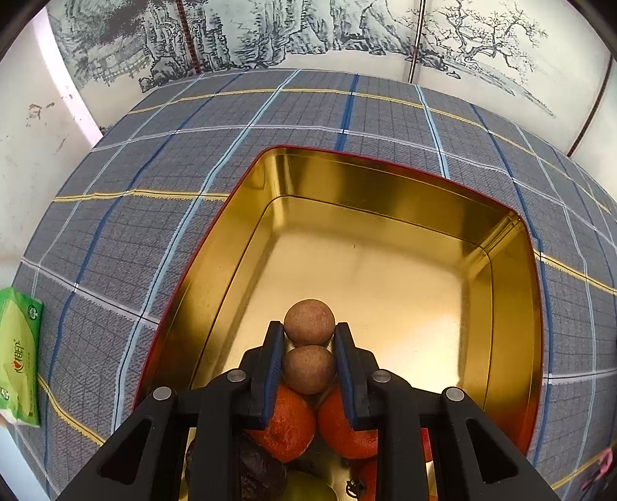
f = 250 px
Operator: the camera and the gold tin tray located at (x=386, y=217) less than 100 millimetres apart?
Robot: No
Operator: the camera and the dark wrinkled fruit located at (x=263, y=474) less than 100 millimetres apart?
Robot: Yes
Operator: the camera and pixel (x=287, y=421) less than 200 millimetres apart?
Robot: Yes
